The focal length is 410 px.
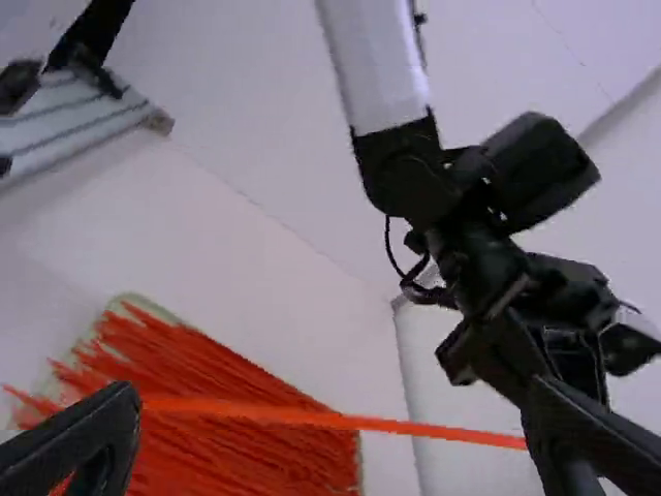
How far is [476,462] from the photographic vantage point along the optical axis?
0.578 metres

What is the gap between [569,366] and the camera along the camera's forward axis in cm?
23.4

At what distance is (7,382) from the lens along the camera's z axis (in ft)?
1.084

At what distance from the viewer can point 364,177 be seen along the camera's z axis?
28.1 cm

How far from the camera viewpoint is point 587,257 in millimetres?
648

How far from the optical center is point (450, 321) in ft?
2.659

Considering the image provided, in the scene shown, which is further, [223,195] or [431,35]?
[223,195]

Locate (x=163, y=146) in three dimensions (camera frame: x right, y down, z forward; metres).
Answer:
(-0.316, -0.200, 0.758)

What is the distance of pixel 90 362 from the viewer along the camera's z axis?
0.385 metres

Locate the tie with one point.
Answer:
(341, 419)

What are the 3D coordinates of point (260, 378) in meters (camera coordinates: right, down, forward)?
(-0.090, 0.160, 0.513)

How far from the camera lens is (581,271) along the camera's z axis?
0.812 ft

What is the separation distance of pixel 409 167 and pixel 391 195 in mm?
22

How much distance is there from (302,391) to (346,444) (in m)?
0.092

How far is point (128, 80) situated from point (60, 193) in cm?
34.2

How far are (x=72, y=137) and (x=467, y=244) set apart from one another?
534 mm

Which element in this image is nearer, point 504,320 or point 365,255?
point 504,320

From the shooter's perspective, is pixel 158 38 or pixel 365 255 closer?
pixel 158 38
